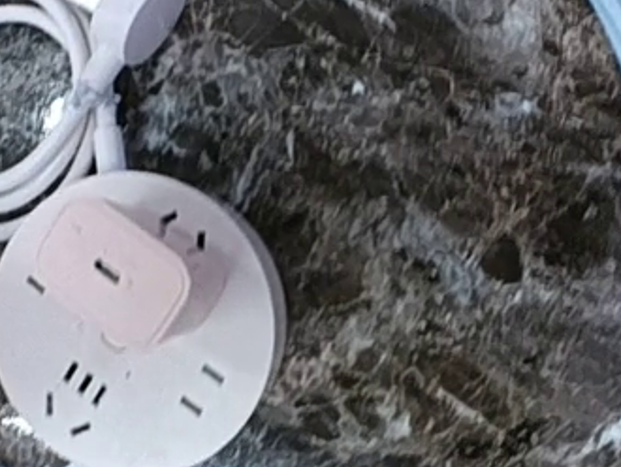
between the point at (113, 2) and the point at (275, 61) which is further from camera The point at (275, 61)
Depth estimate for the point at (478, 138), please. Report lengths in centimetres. 22.1 centimetres
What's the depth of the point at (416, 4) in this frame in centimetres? 22.5 centimetres
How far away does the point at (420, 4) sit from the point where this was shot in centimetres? 22.5 centimetres
